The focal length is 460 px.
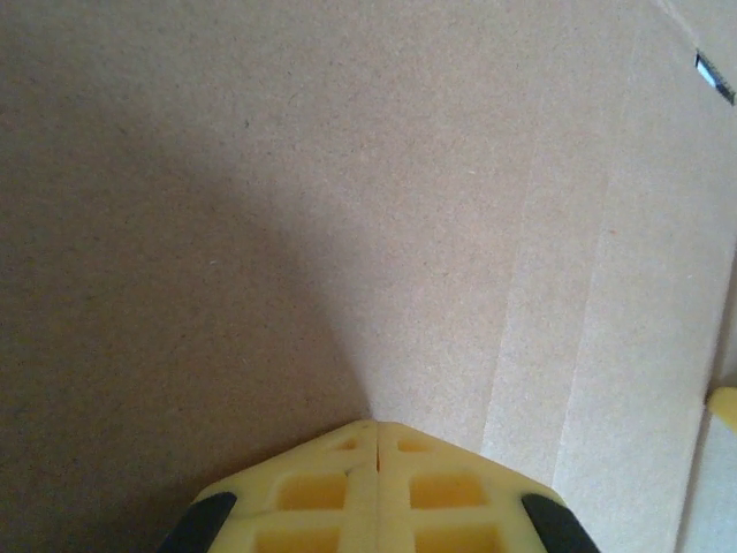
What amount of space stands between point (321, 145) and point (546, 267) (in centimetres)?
8.5

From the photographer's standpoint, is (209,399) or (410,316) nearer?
(209,399)

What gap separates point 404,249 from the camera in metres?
0.095

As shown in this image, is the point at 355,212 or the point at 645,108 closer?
the point at 355,212

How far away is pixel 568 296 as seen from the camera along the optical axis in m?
0.146

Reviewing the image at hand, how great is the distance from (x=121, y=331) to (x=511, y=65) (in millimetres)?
101

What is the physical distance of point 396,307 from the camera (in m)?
0.096

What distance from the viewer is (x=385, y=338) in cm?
9.5

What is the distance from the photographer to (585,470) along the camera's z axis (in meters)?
0.178

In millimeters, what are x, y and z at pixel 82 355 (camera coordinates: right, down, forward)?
(-37, 10, 59)

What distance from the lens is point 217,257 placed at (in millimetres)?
68

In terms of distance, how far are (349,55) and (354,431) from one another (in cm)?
6.7

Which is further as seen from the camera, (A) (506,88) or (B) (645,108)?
(B) (645,108)

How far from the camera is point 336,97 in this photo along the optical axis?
7.8cm

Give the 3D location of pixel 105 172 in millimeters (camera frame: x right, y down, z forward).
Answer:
(-34, -14, 59)

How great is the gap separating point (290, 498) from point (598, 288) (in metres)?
0.132

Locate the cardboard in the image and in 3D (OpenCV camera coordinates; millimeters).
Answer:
(346, 172), at (-4, -19, 83)

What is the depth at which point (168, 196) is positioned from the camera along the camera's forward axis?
6.4 cm
